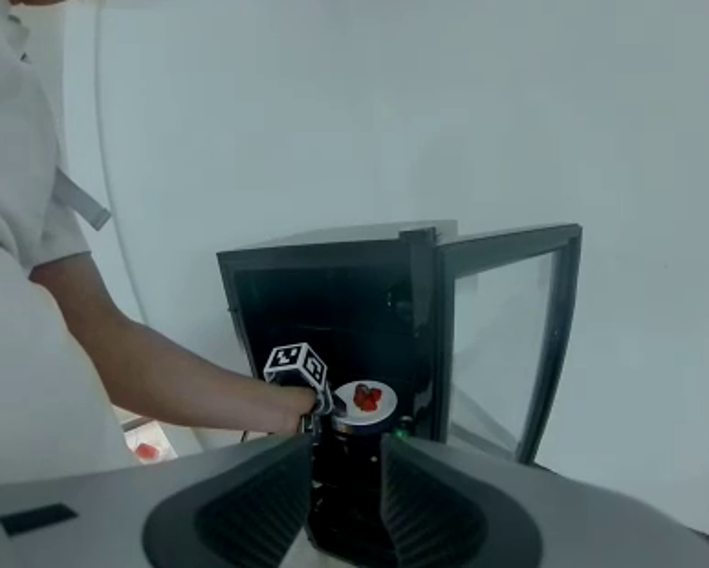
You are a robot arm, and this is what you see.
Distance from the spot at (220, 393) to the plate at pixel (365, 400)? In cm, please.
34.6
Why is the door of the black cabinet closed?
It isn't closed; it's standing open
What margin of depth does the spot at (138, 224) have over the spot at (275, 383)? In cm, please.
26.4
Which is closer: the spot at (140, 193), the spot at (358, 242)?
spot at (358, 242)
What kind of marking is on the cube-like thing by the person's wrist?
Black and white square marker patterns
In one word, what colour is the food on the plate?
Red
